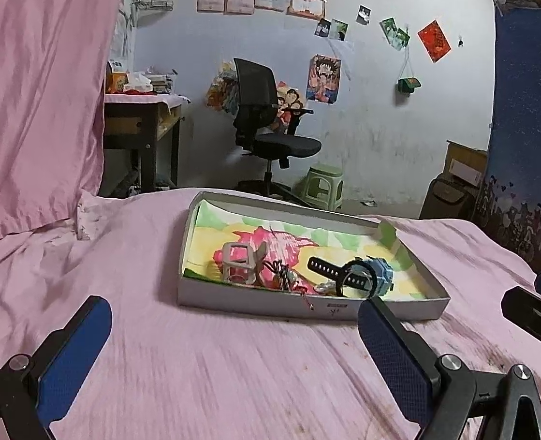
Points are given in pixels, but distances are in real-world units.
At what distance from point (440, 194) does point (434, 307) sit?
140.3 centimetres

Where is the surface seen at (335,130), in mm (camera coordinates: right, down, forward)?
(522, -695, 2223)

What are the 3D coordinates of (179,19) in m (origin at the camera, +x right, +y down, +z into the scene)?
(-0.598, -1.408, 1.664)

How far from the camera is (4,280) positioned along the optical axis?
0.360 meters

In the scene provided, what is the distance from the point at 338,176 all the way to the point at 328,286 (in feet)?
5.921

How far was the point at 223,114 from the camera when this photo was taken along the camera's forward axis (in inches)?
79.22

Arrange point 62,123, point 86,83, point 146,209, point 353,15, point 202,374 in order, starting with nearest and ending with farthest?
point 202,374 < point 146,209 < point 62,123 < point 86,83 < point 353,15

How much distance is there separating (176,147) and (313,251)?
69.77 inches

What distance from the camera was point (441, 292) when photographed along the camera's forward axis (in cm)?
35.8

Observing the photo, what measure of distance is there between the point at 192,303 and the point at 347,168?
7.435 feet

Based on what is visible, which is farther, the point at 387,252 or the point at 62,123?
the point at 62,123

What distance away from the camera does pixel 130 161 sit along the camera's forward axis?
6.388 feet

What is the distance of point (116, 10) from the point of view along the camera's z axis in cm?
76.8

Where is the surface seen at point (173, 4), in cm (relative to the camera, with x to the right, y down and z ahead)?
(-63.4, -151.8, 160.2)

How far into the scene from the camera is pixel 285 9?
178.1 centimetres

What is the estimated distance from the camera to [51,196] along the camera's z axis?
0.588m

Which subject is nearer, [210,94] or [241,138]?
[241,138]

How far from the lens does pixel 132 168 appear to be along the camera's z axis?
198.1 centimetres

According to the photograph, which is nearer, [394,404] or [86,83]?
[394,404]

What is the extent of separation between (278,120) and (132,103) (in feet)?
4.669

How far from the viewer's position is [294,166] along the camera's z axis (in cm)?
222.8

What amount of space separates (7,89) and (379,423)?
2.568ft

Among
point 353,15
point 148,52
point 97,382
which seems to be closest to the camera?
point 97,382
